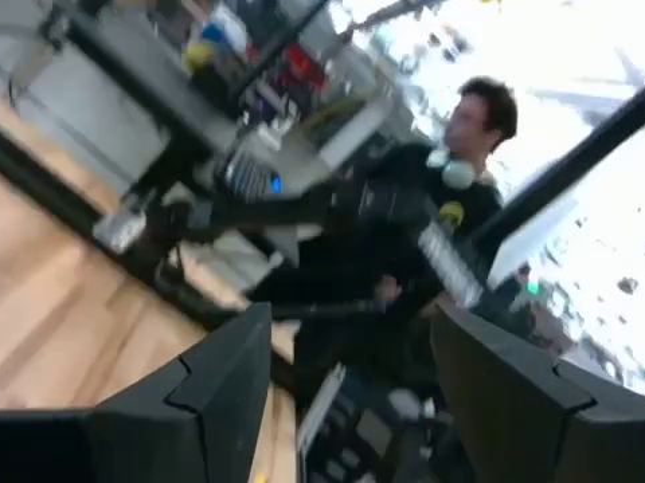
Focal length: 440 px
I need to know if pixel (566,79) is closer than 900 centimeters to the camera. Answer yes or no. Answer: Yes.
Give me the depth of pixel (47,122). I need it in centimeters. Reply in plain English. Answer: The camera is separated from pixel (47,122) by 241.3 centimeters.
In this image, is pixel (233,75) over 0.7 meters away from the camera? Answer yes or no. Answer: Yes.
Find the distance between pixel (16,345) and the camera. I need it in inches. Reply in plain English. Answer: Pixel (16,345) is at a depth of 17.1 inches.
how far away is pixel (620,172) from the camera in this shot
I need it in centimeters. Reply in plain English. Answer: From where the picture was taken, pixel (620,172) is about 372.5 centimeters away.
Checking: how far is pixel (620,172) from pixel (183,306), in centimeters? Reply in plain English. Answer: The distance of pixel (620,172) from pixel (183,306) is about 415.6 centimeters.
